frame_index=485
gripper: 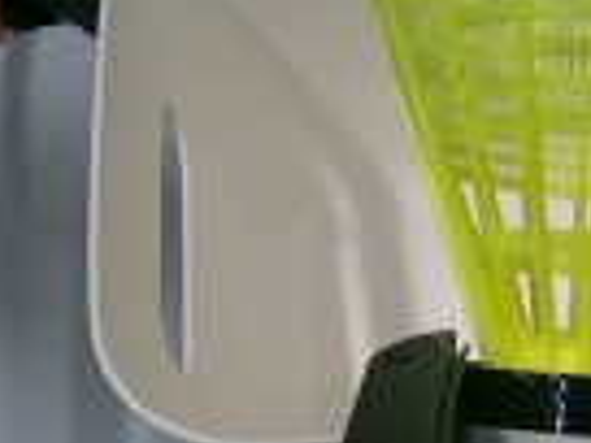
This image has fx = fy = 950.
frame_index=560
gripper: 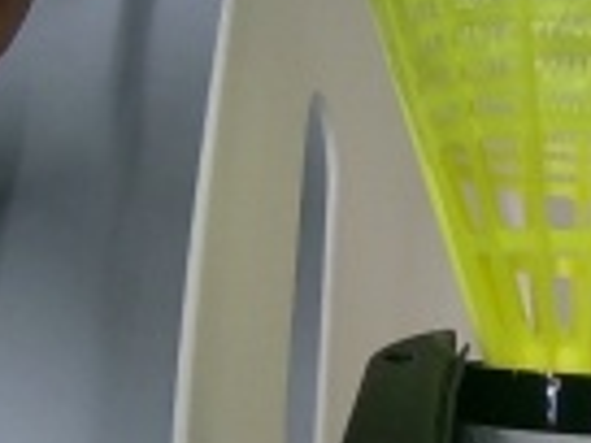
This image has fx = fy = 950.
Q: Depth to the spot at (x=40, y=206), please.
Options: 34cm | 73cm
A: 34cm
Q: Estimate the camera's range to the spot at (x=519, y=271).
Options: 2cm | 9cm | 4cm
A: 9cm
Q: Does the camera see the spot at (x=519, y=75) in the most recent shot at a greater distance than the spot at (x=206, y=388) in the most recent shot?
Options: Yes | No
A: No
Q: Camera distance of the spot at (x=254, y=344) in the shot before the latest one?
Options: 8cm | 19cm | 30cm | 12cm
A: 30cm
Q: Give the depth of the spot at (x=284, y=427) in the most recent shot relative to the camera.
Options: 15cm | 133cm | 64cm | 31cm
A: 15cm
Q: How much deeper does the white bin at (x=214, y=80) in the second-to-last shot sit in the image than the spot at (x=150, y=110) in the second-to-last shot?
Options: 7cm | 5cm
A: 5cm
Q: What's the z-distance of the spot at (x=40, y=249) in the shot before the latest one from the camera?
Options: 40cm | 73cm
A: 40cm
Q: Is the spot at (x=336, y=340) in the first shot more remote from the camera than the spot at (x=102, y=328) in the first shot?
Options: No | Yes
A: Yes
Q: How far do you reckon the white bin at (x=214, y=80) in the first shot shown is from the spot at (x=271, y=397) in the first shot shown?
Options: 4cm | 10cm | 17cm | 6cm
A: 10cm
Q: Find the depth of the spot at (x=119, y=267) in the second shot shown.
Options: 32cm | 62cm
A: 32cm
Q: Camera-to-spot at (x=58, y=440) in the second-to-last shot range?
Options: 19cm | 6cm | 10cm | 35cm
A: 35cm
